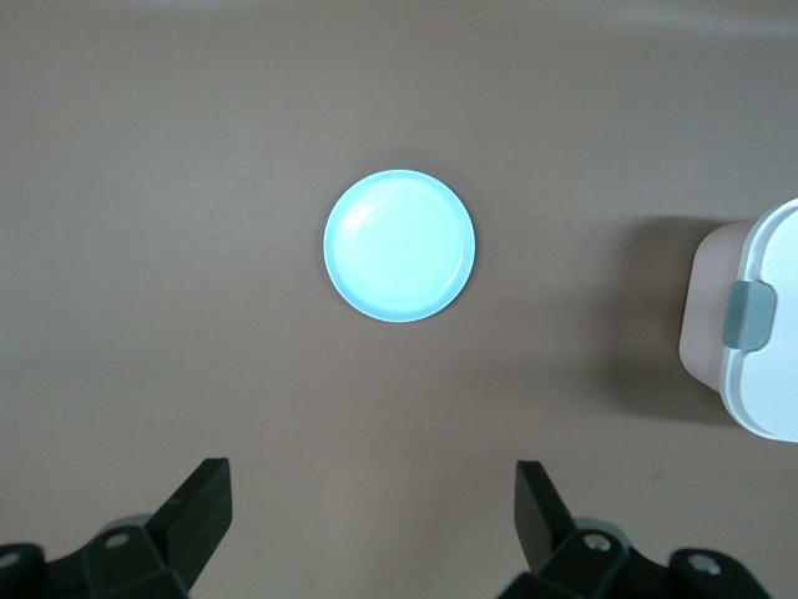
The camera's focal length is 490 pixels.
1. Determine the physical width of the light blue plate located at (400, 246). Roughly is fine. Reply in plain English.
Just about 7 in.
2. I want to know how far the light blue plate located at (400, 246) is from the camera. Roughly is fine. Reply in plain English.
24 in or so.
